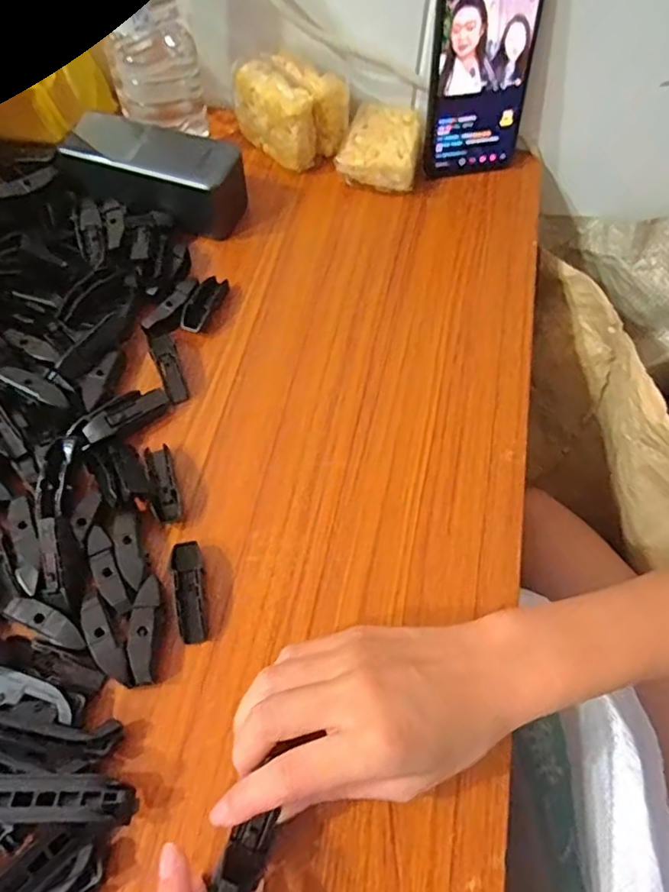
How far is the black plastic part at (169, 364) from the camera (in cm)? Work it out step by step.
Edge pixels: (152, 331), (177, 405)
Real size ≈ 5.2 cm
Apparent size = √((177 - 152)² + (405 - 331)²) = 78 px
Focal length ≈ 600 px
Depth = focal length × real size / apparent size = 600 × 5.2 / 78 = 40.0 cm
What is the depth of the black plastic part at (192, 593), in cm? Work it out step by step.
Edge pixels: (184, 542), (196, 644)
Real size ≈ 5.5 cm
Apparent size = √((196 - 184)² + (644 - 542)²) = 103 px
Depth = focal length × real size / apparent size = 600 × 5.5 / 103 = 32.0 cm
